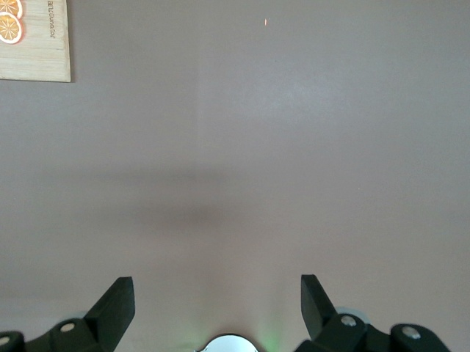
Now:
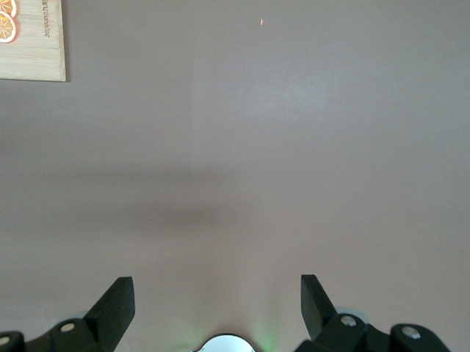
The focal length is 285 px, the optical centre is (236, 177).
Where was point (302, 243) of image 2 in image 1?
[306, 243]
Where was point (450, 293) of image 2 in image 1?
[455, 295]
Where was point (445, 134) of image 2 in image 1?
[450, 134]
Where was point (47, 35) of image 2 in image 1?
[52, 36]
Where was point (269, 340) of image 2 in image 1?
[273, 341]
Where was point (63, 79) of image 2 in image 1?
[68, 80]
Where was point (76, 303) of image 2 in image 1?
[80, 302]
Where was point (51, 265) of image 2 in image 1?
[56, 264]
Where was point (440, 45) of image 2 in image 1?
[445, 45]
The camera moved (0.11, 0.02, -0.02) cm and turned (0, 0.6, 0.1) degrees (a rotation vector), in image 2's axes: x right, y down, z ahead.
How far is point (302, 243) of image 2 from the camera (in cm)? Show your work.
In image 1: (306, 243)
Lens distortion: small
Without the rotation = (306, 243) rotated by (0, -0.6, -0.1) degrees = (303, 243)
Shift in x = 303 - 302 = 1 px, too small to triangulate
Depth ~ 67.0 cm
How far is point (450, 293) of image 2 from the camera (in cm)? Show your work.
In image 1: (455, 295)
Lens distortion: small
Without the rotation = (455, 295) rotated by (0, -0.6, -0.1) degrees = (450, 294)
Shift in y = 294 - 293 = 1 px, too small to triangulate
Depth ~ 68.8 cm
